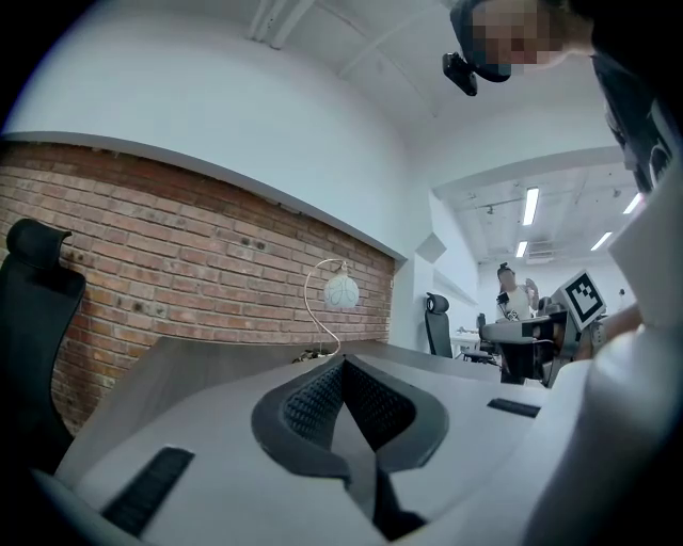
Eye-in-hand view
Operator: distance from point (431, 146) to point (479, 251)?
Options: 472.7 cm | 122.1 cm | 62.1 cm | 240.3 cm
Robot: 472.7 cm
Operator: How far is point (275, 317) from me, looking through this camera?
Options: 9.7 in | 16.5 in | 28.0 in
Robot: 28.0 in
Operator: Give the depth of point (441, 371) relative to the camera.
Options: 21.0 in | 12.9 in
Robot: 21.0 in
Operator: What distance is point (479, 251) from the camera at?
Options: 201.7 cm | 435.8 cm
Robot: 435.8 cm
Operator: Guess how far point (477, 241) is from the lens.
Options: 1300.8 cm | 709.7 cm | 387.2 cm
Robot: 387.2 cm
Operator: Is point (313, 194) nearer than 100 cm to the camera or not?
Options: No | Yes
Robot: Yes
